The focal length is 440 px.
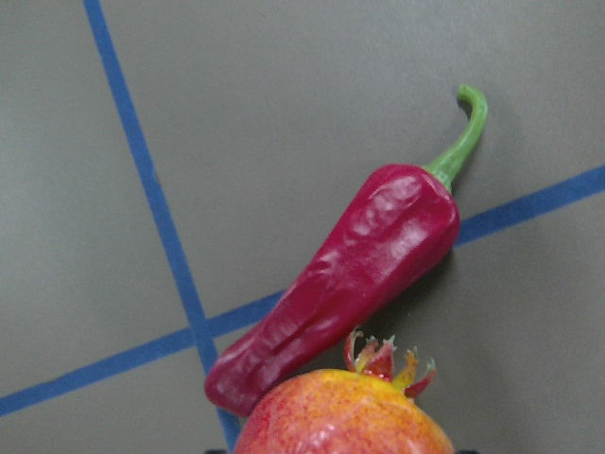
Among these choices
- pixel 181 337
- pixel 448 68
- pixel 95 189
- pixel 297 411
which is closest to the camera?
pixel 297 411

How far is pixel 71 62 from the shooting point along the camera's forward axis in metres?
0.25

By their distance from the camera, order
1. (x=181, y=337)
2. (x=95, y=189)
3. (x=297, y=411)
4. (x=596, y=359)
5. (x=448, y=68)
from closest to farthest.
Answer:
1. (x=297, y=411)
2. (x=596, y=359)
3. (x=448, y=68)
4. (x=181, y=337)
5. (x=95, y=189)

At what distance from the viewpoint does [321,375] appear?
0.15 metres

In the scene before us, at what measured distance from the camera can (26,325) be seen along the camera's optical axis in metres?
0.24

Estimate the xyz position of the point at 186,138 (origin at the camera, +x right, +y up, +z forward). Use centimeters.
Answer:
(-6.1, 4.6, 23.1)

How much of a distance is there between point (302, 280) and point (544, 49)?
14.6 cm

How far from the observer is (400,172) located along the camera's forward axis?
0.18 m

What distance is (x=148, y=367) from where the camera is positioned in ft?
0.74

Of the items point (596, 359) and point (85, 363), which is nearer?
point (596, 359)

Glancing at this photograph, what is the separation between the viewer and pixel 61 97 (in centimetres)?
25.3

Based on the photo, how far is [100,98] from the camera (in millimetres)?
247

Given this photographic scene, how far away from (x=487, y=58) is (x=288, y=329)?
0.15m

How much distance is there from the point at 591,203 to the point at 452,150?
0.198 feet

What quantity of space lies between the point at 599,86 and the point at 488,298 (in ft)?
0.33

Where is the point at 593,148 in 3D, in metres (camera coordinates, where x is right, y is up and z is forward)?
(0.122, 0.032, 0.182)

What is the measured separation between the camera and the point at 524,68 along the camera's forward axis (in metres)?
0.19

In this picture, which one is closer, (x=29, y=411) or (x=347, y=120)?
(x=347, y=120)

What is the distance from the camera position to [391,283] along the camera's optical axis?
0.551 ft

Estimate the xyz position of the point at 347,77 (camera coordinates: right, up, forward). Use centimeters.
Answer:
(2.2, 7.2, 21.2)

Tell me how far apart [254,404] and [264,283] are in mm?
56

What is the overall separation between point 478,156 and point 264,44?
0.12 meters
